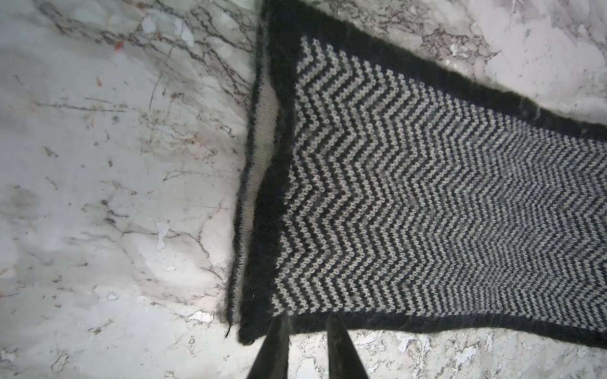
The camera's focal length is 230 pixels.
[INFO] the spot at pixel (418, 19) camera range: 181mm
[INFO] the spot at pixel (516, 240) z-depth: 226mm
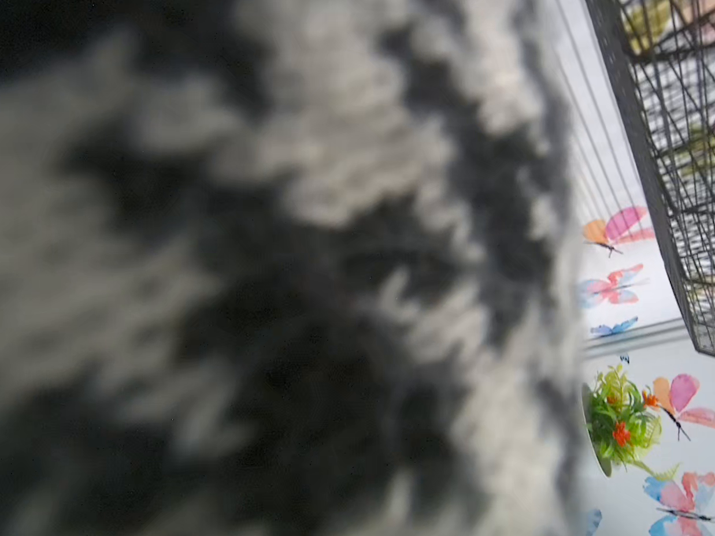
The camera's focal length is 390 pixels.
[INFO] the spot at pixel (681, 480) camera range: 647mm
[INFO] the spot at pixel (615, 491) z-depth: 708mm
